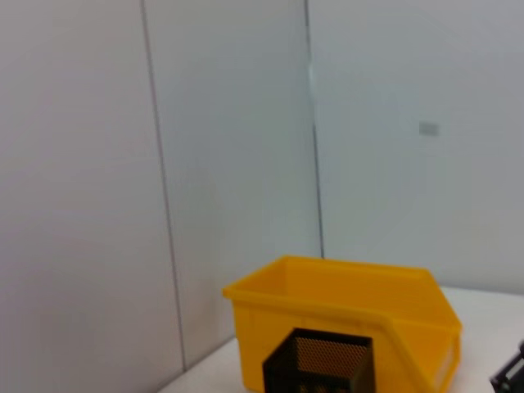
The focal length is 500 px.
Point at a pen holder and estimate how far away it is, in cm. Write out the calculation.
Position in the image: (318, 364)
Edge pixels: (265, 360), (372, 360)
Apparent size = 372 − 265 = 107 px
True size ≈ 8.6 cm
Distance from the camera = focal length × true size / apparent size = 500 × 8.6 / 107 = 40.2 cm
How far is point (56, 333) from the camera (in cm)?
47.1
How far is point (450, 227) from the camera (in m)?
0.822
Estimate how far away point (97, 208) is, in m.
0.506
